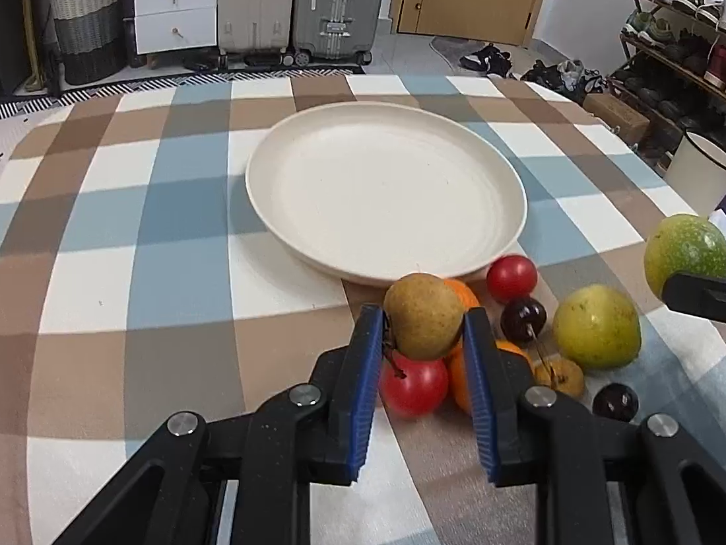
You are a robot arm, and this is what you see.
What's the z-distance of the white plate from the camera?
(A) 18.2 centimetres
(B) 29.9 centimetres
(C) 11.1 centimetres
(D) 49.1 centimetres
(B) 29.9 centimetres
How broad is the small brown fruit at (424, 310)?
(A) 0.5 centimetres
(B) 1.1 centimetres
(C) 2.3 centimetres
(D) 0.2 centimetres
(C) 2.3 centimetres
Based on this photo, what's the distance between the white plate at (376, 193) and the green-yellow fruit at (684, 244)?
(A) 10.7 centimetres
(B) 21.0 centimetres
(B) 21.0 centimetres
